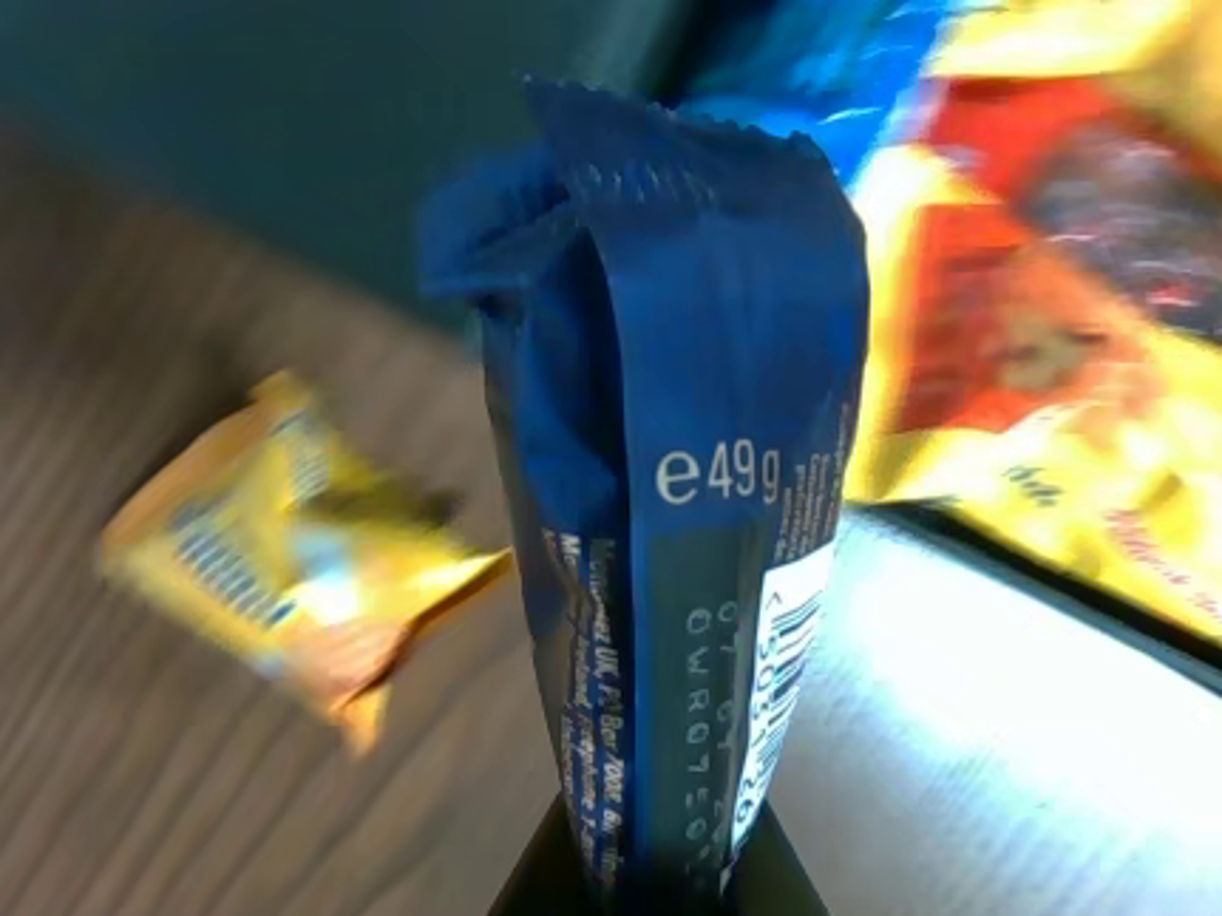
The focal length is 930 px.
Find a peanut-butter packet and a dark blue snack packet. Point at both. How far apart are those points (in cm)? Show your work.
Peanut-butter packet: pixel (270, 540), depth ≈ 19.2 cm
Dark blue snack packet: pixel (650, 253), depth ≈ 5.5 cm
Offset in the image plane ≈ 8.2 cm
Depth offset = 19.2 − 5.5 = 13.7 cm
Total distance = √(offset in the image plane² + depth offset²) = √(8.2² + 13.7²) = 16.0 cm
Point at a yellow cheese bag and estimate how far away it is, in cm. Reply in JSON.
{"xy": [1152, 455], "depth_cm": 15.8}
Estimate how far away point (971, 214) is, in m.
0.17
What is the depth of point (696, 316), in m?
0.06
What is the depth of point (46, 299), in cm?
20.7
